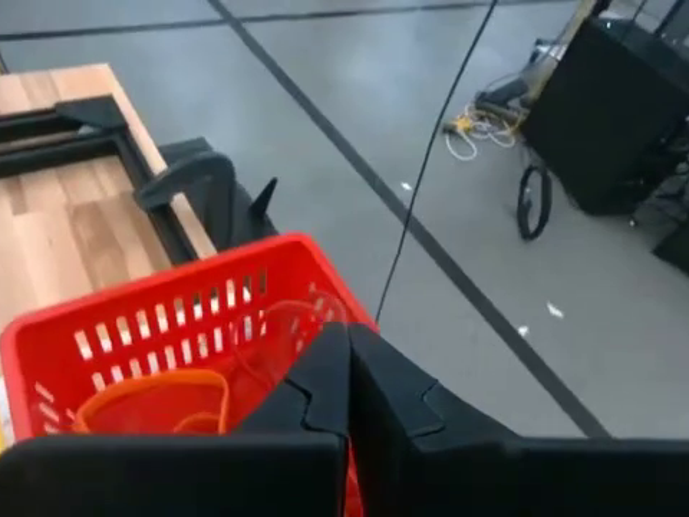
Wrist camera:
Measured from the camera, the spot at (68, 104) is 19 in away.
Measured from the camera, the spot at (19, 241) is 15 in away.
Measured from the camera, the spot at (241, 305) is 7 in away.
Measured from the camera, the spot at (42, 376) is 6 in away.
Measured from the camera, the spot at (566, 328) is 64 in away.
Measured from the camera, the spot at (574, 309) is 67 in away.
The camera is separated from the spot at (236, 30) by 100 in.
